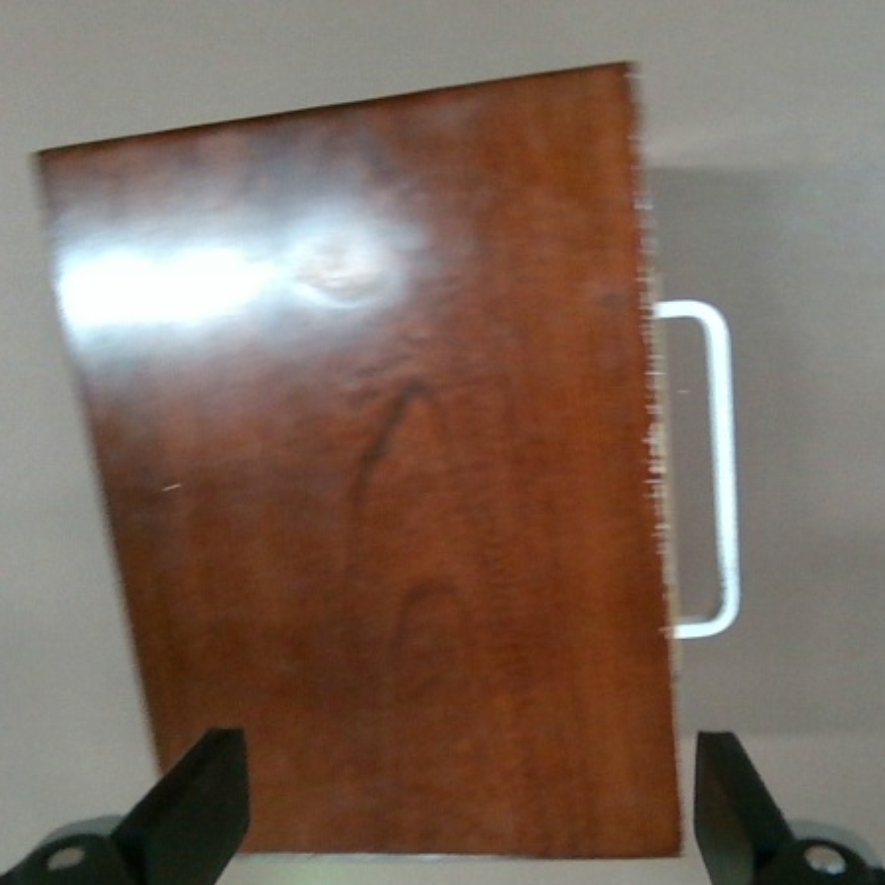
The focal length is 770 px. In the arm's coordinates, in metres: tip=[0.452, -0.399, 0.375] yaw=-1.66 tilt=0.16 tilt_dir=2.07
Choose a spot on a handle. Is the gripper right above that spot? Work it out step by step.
Handle: at (724, 476)
Where the gripper would land: (545, 557)
Gap right in the picture ~ 0.102 m
Gap up in the picture ~ -0.001 m
Picture right, in the arm's axes = (cos(yaw), sin(yaw)) = (cos(-1.66), sin(-1.66)) = (-0.089, -0.996)
Picture up, in the arm's axes = (-sin(yaw), cos(yaw)) = (0.996, -0.089)
Move = gap right * picture right + gap up * picture up = 0.102 * (-0.089, -0.996) + (-0.001) * (0.996, -0.089) = (-0.010, -0.102) m
New position = tip + move = (0.452, -0.399) + (-0.010, -0.102) = (0.442, -0.501) m
Distance to move = sqrt((-0.010)**2 + (-0.102)**2) = 0.102 m
Lined up (within 0.02 m)? 0.102 >= 0.02, so no
